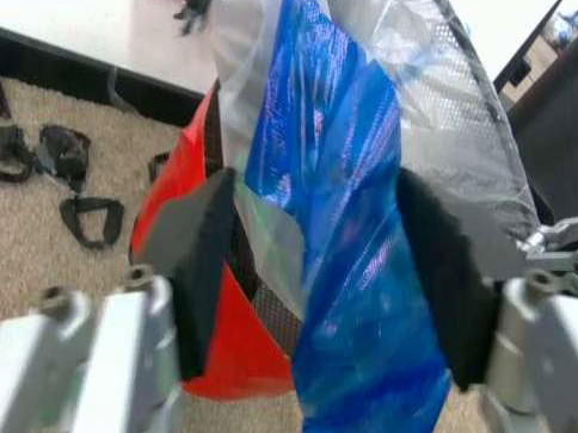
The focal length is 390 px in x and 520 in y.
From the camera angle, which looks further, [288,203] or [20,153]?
[20,153]

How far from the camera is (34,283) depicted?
1.230 feet

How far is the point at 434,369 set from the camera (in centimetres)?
15.3

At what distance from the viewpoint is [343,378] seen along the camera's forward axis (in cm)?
14.4

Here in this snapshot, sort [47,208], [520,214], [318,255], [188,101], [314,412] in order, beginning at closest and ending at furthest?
[318,255] → [314,412] → [520,214] → [47,208] → [188,101]

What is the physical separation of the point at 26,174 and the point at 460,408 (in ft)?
2.03

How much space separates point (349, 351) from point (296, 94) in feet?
0.23

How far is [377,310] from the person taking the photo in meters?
0.14

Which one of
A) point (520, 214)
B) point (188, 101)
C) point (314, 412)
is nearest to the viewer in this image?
point (314, 412)

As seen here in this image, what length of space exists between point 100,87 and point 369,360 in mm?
478

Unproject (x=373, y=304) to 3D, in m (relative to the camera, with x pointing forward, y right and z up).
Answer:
(0.138, 0.030, -0.023)

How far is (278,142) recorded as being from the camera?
128 millimetres

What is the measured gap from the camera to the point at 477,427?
22.93 inches

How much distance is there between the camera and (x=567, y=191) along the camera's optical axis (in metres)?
0.71

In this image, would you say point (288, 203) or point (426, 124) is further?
point (426, 124)

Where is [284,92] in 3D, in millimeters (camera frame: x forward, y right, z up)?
(127, -1, 31)

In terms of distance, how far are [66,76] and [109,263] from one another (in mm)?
196

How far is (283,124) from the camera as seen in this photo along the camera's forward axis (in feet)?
0.42

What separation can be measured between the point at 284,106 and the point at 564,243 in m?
0.18

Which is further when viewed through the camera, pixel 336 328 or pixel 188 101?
pixel 188 101

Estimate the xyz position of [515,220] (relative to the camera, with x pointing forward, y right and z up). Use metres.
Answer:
(0.288, 0.169, -0.002)

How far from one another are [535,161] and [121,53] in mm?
729

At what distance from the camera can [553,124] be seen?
0.71m
